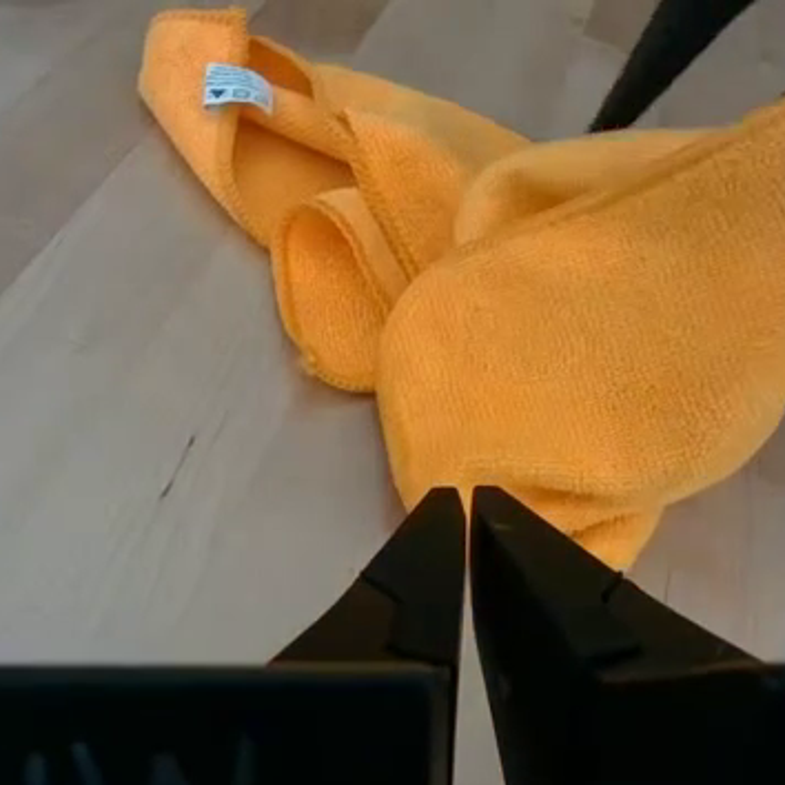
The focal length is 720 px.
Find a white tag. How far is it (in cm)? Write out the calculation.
Location: (236, 87)
Edges: (202, 85), (270, 90)
Size in pixels = sqrt((270 - 202)^2 + (90 - 85)^2) = 68 px
True size: about 2.4 cm
Distance from the camera = focal length * true size / size in pixels = 720 * 2.4 / 68 = 25.4 cm
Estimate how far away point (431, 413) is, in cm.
18.8
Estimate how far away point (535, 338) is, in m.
0.18
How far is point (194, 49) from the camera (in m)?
0.26
